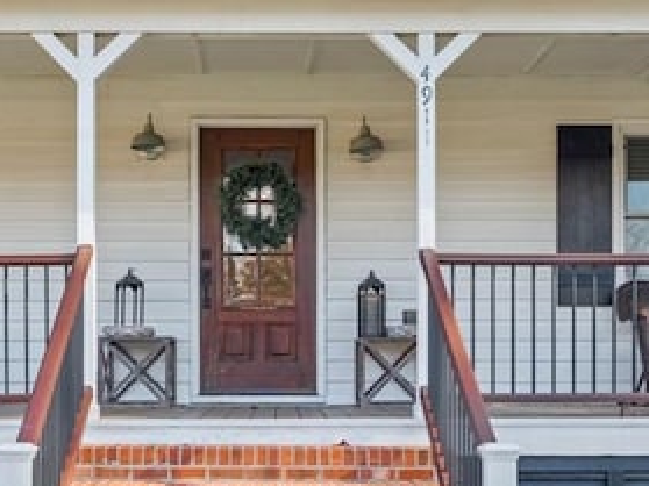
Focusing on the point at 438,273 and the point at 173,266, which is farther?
the point at 173,266

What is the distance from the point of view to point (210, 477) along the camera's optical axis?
558 centimetres

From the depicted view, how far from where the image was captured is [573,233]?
8.03 meters

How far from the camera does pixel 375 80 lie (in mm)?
8008

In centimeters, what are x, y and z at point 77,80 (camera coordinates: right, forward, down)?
(-143, 610, -94)

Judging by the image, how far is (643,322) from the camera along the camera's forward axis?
684cm

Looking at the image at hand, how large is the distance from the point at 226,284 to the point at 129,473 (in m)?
2.65

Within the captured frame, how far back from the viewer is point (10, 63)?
7.59m

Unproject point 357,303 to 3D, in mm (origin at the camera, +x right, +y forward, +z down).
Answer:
(238, 7960, 456)

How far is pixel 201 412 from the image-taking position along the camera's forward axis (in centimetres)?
686

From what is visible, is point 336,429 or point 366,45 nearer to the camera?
point 336,429

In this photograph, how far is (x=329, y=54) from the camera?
7.42m

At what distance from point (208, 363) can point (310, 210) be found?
1392 millimetres

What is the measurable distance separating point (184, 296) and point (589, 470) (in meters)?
3.32

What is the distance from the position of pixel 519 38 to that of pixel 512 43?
6.2 inches

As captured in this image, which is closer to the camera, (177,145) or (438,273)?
(438,273)

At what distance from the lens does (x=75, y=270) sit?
555 cm

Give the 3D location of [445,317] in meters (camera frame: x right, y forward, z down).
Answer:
(0.60, 5.38, 0.38)

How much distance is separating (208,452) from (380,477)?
93 centimetres

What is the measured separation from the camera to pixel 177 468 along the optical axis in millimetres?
5585

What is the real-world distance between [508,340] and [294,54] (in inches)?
104
